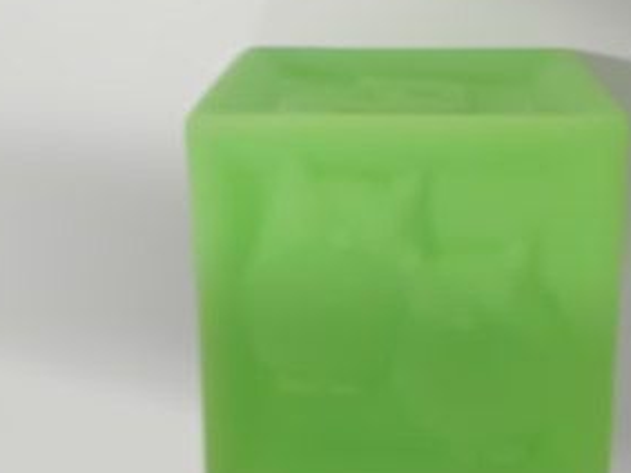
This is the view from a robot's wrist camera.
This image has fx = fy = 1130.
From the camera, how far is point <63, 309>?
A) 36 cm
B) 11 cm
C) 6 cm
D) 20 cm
D) 20 cm

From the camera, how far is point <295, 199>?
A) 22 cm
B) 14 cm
B) 14 cm

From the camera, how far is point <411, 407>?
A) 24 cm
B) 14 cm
B) 14 cm

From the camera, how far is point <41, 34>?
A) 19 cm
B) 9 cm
A) 19 cm

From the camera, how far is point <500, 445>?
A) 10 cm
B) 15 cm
B) 15 cm

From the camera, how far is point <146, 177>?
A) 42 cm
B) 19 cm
B) 19 cm

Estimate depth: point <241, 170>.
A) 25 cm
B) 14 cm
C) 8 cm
B) 14 cm

